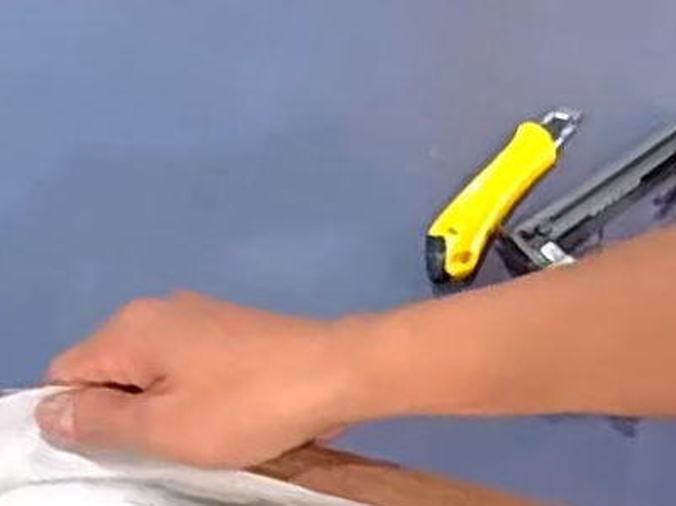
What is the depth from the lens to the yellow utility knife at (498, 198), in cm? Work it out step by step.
Edge pixels: (562, 110), (435, 290)
Actual span across the line of sight ≈ 14.7 cm
Span in pixels = √((562 - 435)² + (290 - 110)²) = 220 px
Focal length ≈ 1110 px
Distance from the camera = focal length · actual span / span in pixels = 1110 · 14.7 / 220 = 74.2 cm
